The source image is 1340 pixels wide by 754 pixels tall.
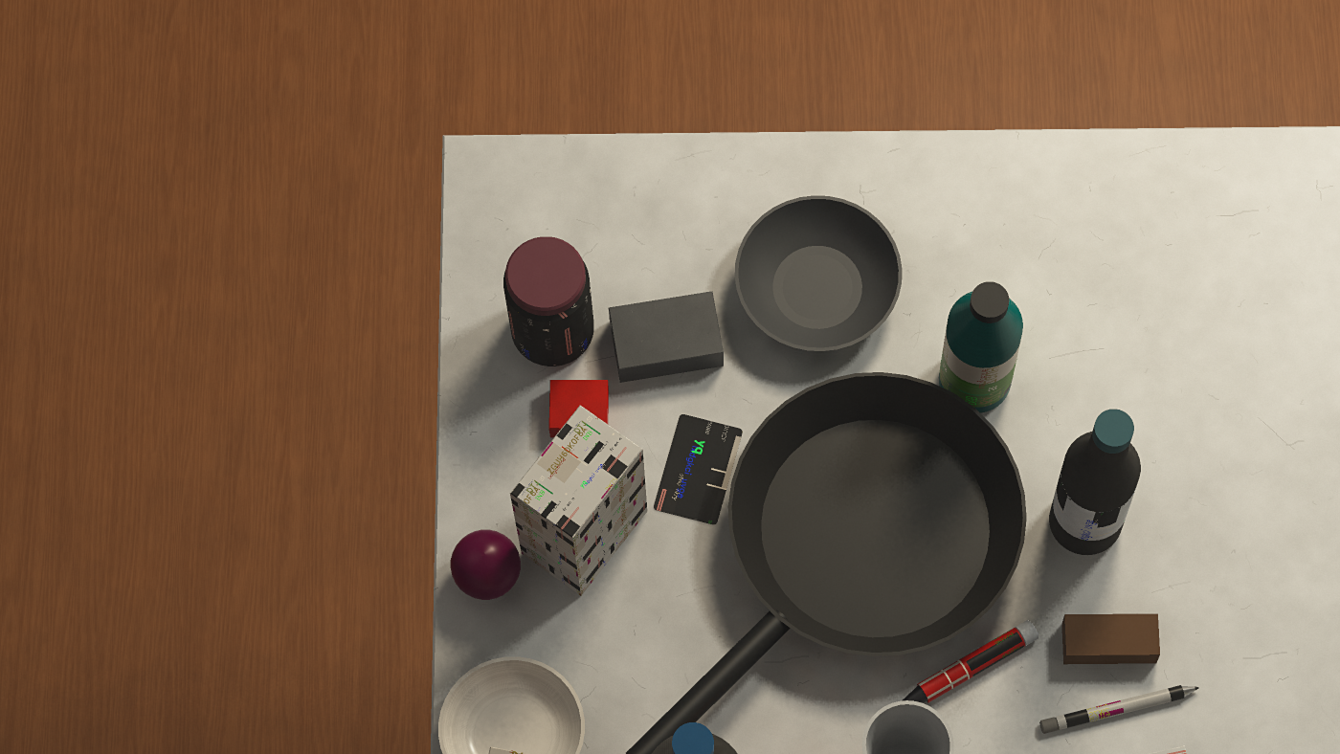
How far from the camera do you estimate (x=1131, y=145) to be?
3019mm

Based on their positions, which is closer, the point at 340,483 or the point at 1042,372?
the point at 1042,372

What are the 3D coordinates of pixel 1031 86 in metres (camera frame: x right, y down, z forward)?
(0.405, -0.326, 3.999)

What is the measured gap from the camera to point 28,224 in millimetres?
3962

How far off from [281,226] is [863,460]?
1213mm

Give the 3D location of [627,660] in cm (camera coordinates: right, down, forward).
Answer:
(-3.4, 22.9, 287.3)

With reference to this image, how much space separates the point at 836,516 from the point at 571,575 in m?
0.226

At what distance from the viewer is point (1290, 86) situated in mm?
3993

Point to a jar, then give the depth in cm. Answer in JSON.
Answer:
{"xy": [548, 301], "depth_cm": 284.1}

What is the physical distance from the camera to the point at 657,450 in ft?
9.625

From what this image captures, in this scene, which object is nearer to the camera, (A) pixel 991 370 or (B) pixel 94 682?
(A) pixel 991 370

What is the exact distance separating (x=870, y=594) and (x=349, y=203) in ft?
4.112

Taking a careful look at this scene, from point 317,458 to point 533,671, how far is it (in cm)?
105.7

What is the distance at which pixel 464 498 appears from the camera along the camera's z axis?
292.2 cm

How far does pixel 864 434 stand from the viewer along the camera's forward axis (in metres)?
2.931

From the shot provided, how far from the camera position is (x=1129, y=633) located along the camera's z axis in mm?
2846

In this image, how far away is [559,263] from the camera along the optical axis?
9.356 feet

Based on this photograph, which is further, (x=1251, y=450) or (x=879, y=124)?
(x=879, y=124)
